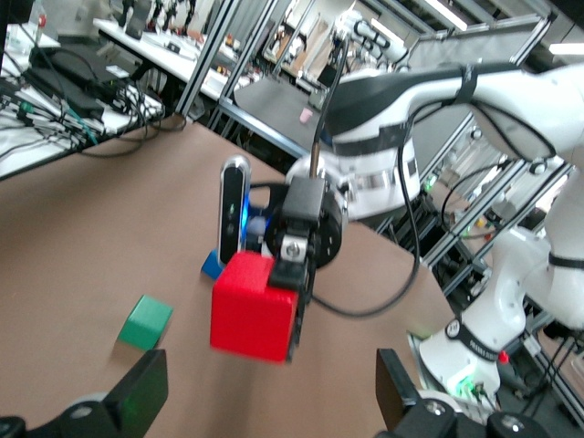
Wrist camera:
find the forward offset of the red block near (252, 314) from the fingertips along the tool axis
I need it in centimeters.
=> 11.7
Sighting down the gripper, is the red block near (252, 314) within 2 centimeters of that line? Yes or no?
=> No
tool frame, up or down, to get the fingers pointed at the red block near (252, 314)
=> down
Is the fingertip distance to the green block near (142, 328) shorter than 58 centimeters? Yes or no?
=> Yes
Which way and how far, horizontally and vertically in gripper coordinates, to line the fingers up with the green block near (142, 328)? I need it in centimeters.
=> left: 20.2 / down: 11.3
